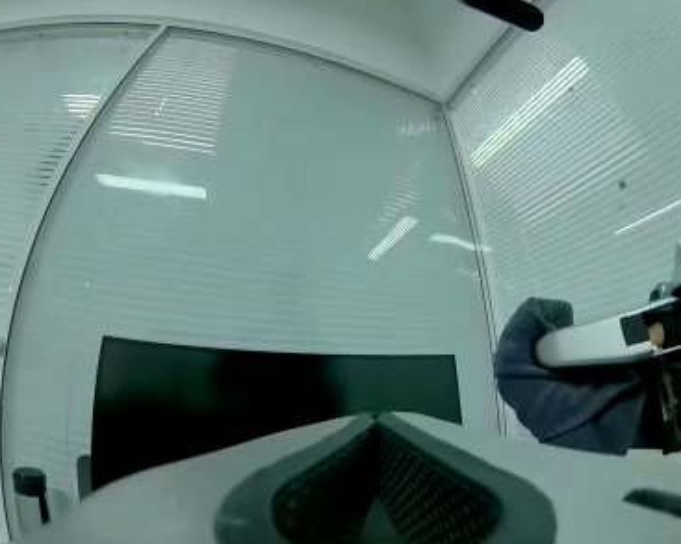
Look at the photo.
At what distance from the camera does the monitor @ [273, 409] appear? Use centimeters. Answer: 39.7
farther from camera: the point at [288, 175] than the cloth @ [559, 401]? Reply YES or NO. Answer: YES
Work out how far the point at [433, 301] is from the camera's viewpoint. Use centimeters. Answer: 79.3
